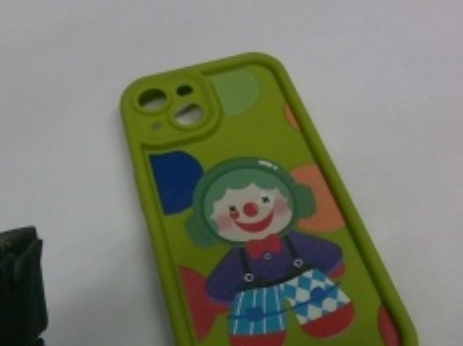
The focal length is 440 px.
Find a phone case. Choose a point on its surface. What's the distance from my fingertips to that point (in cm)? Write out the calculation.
Where the fingertips would meet: pixel (256, 258), depth ~ 11.4 cm
Phone case: pixel (294, 332), depth ~ 14.2 cm
Ahead = object depth - fingertip depth = 14.2 - 11.4 = 2.8 cm
Right of the fingertips ~ 1.5 cm
Down from the fingertips ~ 2.6 cm
Straight-line distance = sqrt(ahead**2 + right**2 + down**2) = sqrt(2.8**2 + 1.5**2 + 2.6**2) = 4.1 cm
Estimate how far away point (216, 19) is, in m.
0.229
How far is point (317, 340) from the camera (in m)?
0.141
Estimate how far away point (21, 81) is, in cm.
21.6
